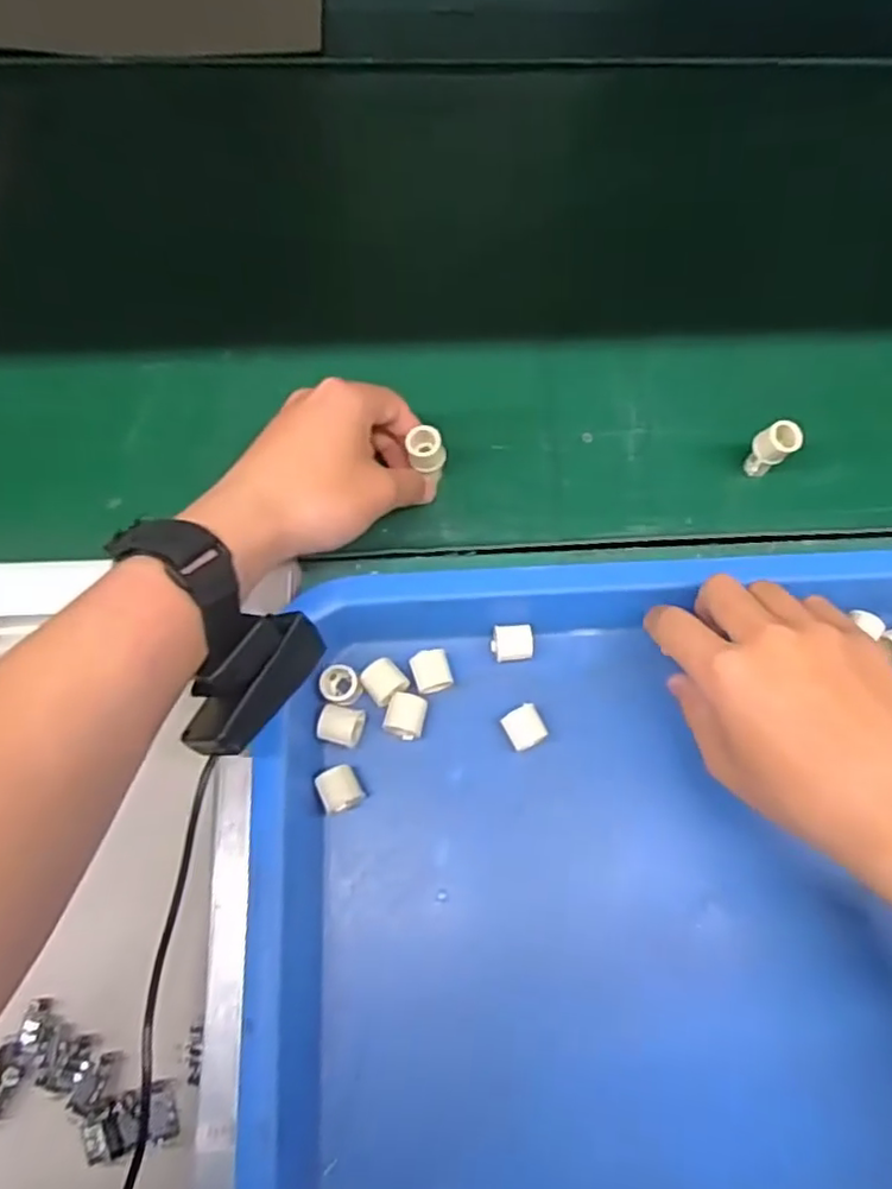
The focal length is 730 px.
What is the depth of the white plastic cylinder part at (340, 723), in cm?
37.6
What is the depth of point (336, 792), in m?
0.36
